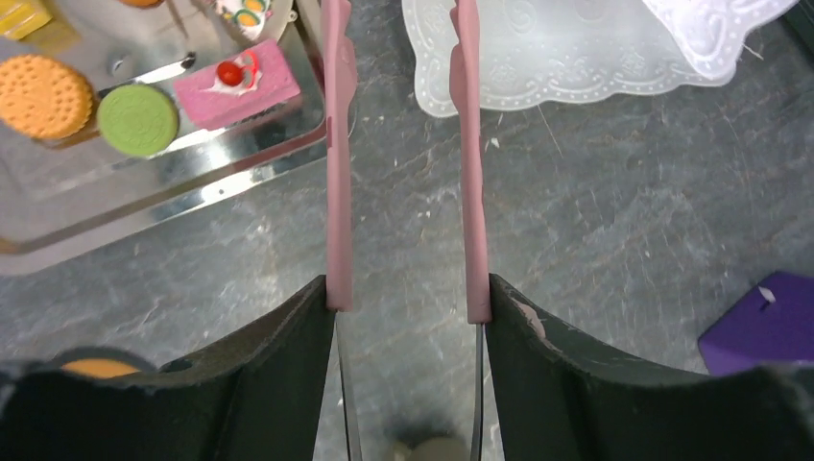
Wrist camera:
- Figure out the distance from the fingertips to the orange cookie near (x=46, y=95). Round it.
- ~10 inches
- Fingertips to the pink cake, what's the distance? Round it.
- ~7 inches
